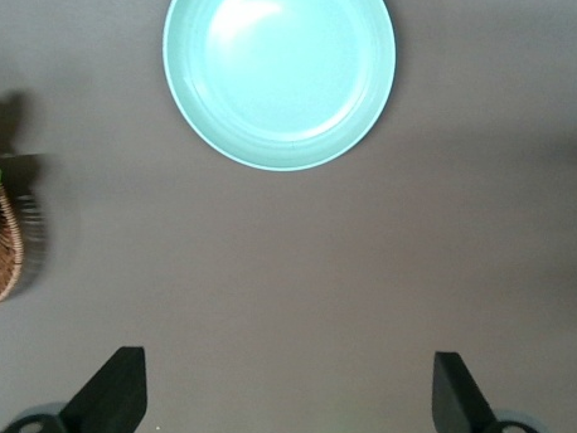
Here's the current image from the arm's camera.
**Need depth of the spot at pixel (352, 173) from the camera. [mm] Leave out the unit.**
471

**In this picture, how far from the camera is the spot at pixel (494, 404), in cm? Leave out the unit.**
57.0

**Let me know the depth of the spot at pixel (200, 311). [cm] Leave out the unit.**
56.0

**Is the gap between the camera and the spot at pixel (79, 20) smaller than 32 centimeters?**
Nope

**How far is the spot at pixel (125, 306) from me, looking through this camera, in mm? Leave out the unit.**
569

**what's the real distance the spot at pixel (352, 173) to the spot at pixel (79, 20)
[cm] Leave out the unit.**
28.4

